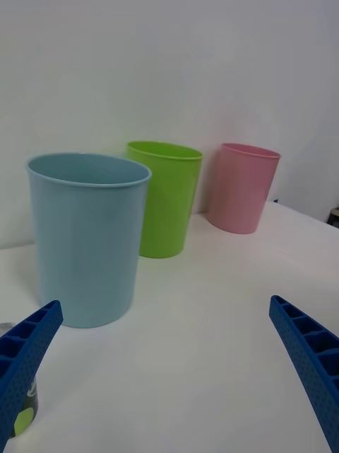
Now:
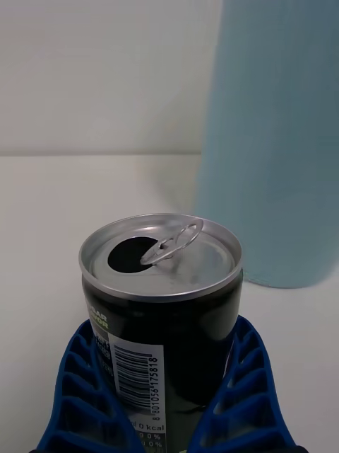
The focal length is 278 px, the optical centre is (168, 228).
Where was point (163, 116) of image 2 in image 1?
[18, 219]
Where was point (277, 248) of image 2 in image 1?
[85, 305]
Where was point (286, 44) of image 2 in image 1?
[55, 219]
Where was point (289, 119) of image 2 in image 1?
[67, 246]
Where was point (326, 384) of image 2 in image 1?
[112, 370]
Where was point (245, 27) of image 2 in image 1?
[38, 208]
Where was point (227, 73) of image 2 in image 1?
[36, 224]
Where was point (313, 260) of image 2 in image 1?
[108, 306]
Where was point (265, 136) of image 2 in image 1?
[60, 254]
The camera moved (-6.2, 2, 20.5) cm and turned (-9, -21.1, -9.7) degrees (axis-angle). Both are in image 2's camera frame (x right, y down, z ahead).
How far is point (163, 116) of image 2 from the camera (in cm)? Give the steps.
Same point in image 1: (18, 219)
Lens distortion: small
Corrected for the turn = (18, 219) rotated by (9, 21.1, 9.7) degrees = (137, 163)
Parallax in y = 163 - 116 = 47 px
Pixels from centre = 163 - 228 = -65 px
Depth = (focal length * move down - pixels from centre * move ahead) / parallax = (278 * 2 - (-65) * 20.5) / 47 = (556 - (-1332.5)) / 47 = 1888.5 / 47 = 40.2 cm
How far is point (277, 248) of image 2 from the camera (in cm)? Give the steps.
Same point in image 1: (85, 305)
Lens distortion: small
Corrected for the turn = (85, 305) rotated by (9, 21.1, 9.7) degrees = (183, 251)
Parallax in x = 183 - 277 = -94 px
Pixels from centre = 183 - 168 = 15 px
Depth = (focal length * move right - pixels from centre * move ahead) / parallax = (278 * (-6.2) - 15 * 20.5) / (-94) = (-1723.6 - 307.5) / (-94) = -2031.1 / (-94) = 21.6 cm
